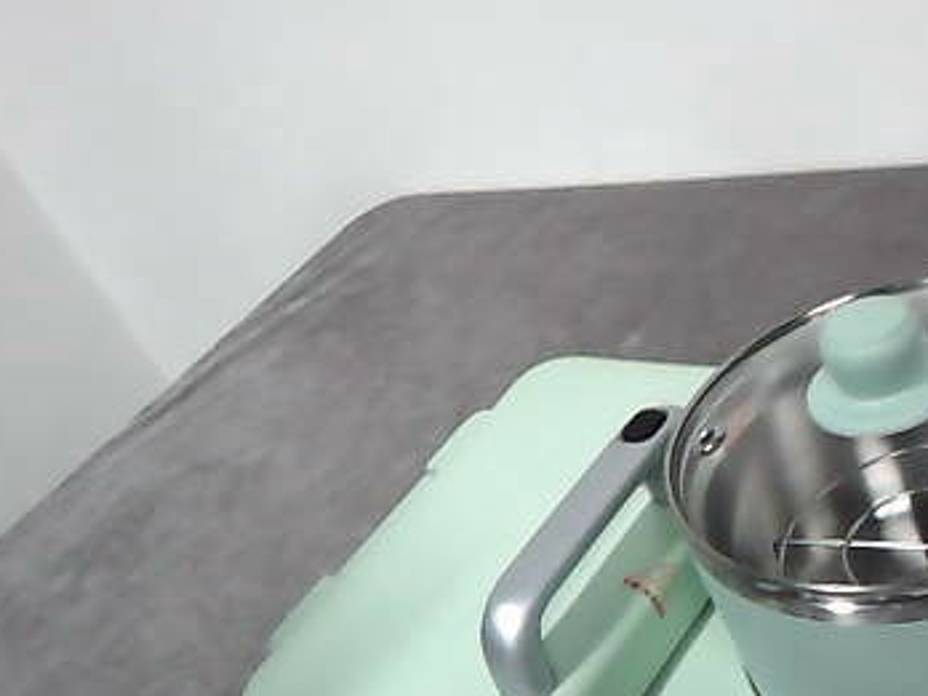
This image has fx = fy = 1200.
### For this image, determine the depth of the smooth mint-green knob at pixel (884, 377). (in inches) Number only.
14.9

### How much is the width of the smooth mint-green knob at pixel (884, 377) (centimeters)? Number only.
4.4

